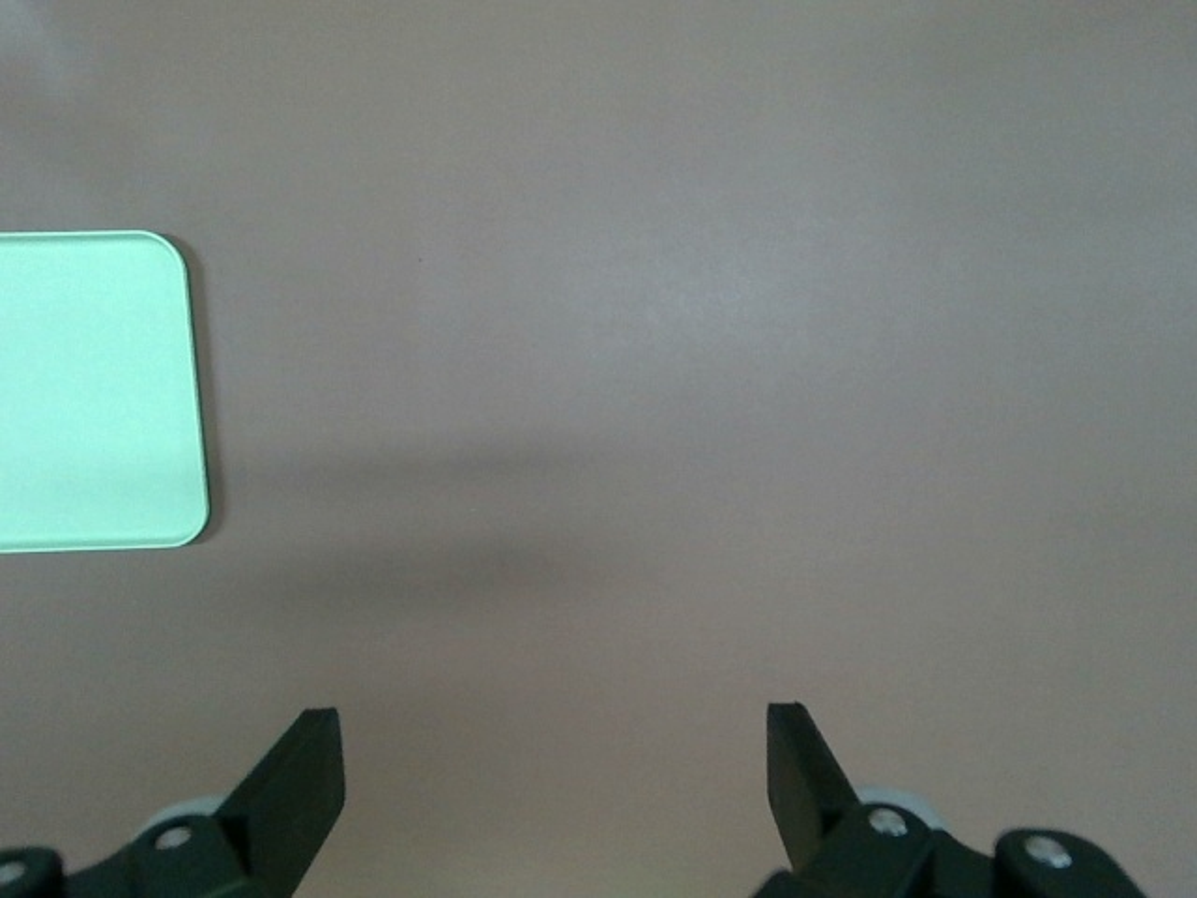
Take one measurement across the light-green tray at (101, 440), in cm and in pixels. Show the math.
Real size ≈ 26.6 cm
Opposite edges: (103, 232), (103, 547)
Size in pixels = 547 − 232 = 315 px
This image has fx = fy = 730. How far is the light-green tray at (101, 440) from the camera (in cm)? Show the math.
Depth = focal length × real size / size in pixels = 730 × 26.6 / 315 = 61.6 cm
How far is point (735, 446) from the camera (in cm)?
62.9
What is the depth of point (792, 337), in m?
0.618
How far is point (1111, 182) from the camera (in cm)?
60.6
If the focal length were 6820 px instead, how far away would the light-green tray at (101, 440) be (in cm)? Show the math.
Depth = focal length × real size / size in pixels = 6820 × 26.6 / 315 = 575.9 cm
